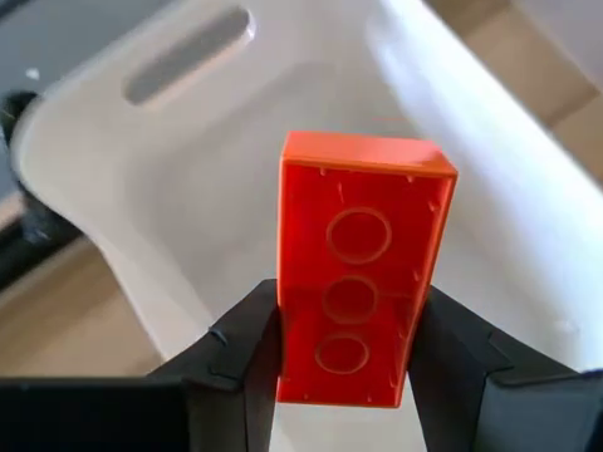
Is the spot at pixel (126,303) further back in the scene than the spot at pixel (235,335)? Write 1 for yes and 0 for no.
1
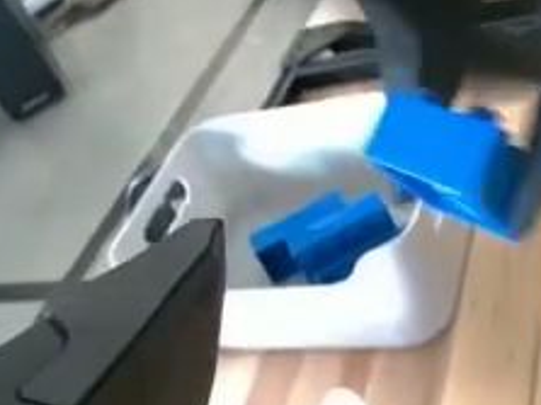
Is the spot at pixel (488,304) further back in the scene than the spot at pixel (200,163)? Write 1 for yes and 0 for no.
0
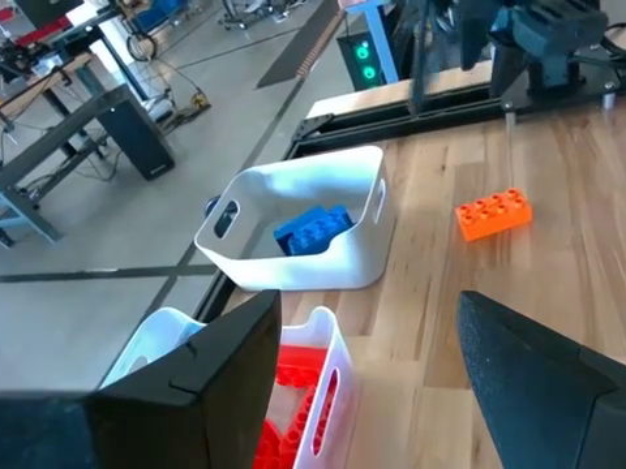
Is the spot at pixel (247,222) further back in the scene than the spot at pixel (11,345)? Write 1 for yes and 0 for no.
0
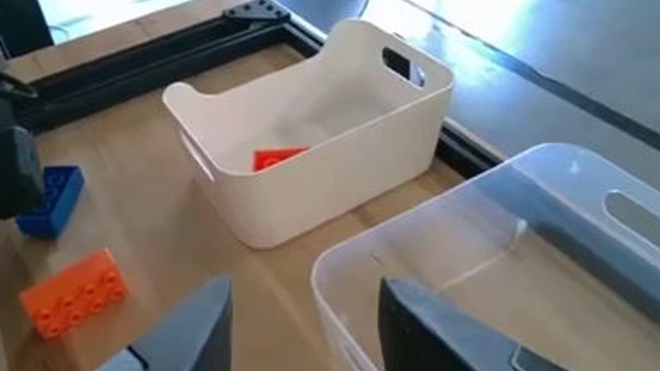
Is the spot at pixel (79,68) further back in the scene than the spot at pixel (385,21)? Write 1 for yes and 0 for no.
0
